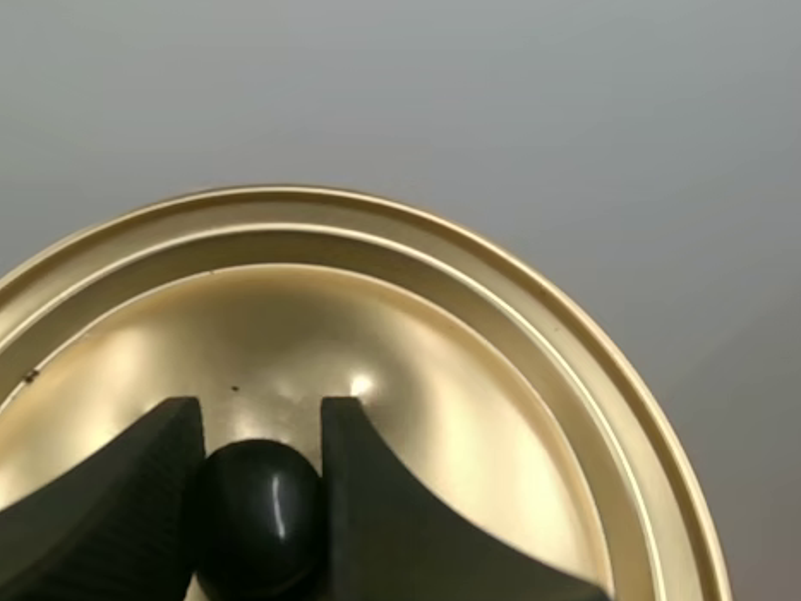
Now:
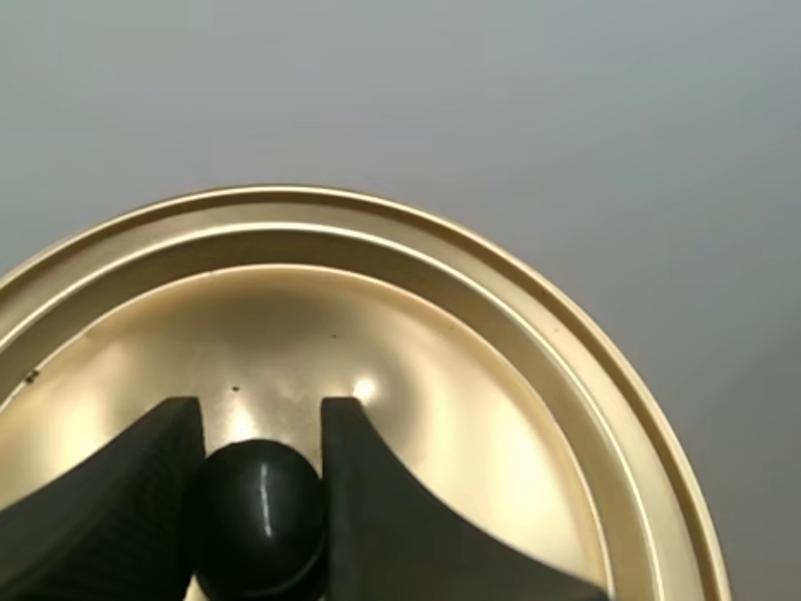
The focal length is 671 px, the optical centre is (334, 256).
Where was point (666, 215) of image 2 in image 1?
[680, 181]
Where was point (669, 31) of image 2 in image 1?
out of view
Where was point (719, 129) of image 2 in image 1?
[747, 91]
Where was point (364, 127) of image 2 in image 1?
[369, 54]
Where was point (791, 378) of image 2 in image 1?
[773, 357]
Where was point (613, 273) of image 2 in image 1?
[617, 240]
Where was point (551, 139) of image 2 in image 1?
[573, 87]
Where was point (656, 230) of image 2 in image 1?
[667, 197]
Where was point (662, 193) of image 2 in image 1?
[680, 156]
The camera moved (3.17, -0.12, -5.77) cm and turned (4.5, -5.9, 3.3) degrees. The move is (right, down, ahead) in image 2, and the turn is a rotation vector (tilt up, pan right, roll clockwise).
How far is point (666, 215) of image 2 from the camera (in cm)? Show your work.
In image 1: (680, 181)
Lens distortion: small
Corrected for the turn = (680, 181) rotated by (-4.5, 5.9, -3.3) degrees = (766, 208)
Disparity in x = 766 - 666 = 100 px
Pixels from centre = 766 - 334 = 432 px
Depth = (focal length × move right - pixels from centre × move ahead) / disparity = (671 × 3.17 - 432 × (-5.77)) / 100 = (2127.07 - (-2492.64)) / 100 = 4619.71 / 100 = 46.2 cm
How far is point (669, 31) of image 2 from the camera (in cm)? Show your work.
In image 1: out of view, so can't triangulate
Depth by eye ≈ 42.4 cm
